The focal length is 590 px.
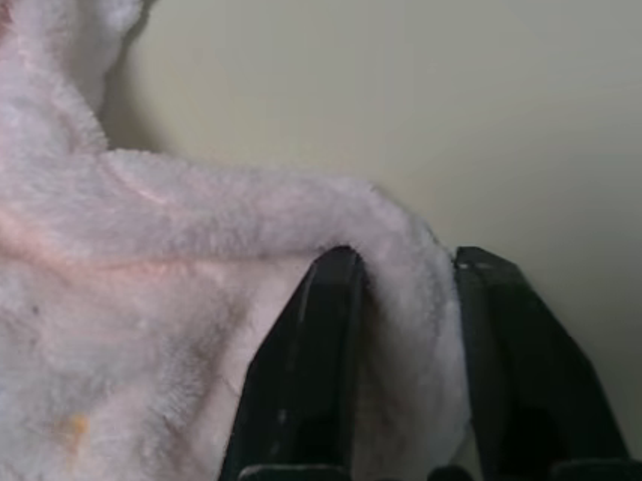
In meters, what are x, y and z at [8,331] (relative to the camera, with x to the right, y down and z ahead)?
(-0.058, 0.017, 0.113)

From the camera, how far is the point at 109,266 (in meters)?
0.120

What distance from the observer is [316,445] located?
78mm

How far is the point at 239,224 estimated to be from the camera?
119 mm

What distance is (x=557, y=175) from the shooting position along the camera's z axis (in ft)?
0.405

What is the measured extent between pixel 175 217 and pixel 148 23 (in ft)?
0.145

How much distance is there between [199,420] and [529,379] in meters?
0.063

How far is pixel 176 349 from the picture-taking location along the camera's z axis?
11.6 centimetres

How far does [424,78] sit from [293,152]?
32mm

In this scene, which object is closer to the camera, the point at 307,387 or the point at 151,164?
the point at 307,387

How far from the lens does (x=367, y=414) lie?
0.387 feet

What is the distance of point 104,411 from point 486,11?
0.373ft

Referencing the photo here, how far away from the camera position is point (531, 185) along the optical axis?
0.404 ft

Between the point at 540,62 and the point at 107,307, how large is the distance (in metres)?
0.104

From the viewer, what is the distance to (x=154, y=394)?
4.48 inches

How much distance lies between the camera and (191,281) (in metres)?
0.121

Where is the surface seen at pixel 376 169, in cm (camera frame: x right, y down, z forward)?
(1.2, -1.5, 12.3)

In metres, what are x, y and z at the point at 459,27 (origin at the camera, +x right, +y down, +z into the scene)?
(0.030, -0.047, 0.127)

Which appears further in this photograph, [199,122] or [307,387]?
[199,122]
